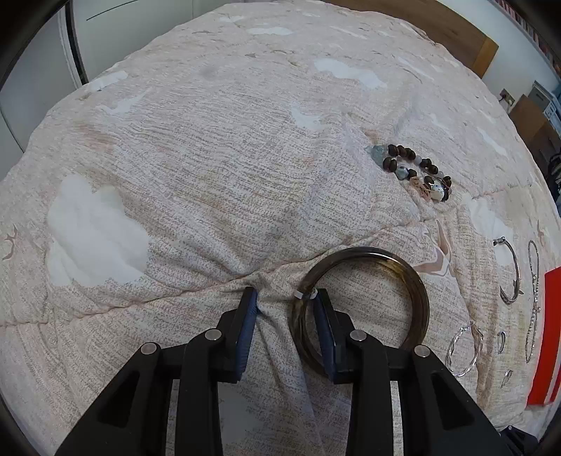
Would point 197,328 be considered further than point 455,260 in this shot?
No

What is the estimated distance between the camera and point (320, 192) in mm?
116

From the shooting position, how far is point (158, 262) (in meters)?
0.092

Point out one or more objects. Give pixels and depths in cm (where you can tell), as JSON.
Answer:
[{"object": "dark bangle", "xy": [365, 302]}, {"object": "quilt", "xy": [210, 175], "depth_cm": 11.1}]

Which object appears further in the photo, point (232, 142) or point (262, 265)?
point (232, 142)

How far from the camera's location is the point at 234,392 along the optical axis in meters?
0.078

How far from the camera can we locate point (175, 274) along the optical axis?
92 mm

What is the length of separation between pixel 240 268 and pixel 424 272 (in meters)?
0.103

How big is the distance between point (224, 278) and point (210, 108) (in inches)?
5.02

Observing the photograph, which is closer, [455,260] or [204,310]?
[204,310]

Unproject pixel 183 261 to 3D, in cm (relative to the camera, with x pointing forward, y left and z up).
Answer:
(9.4, 4.8, -1.0)

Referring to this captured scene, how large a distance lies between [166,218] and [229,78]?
0.161m

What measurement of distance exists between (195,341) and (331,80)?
0.264 m

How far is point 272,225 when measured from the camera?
0.105 meters

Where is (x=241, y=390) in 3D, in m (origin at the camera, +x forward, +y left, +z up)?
(0.079, 0.020, -0.069)

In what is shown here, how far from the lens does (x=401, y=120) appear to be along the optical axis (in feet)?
0.580

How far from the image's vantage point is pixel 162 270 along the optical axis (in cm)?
9.1

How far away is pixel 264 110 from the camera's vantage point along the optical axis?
142 mm
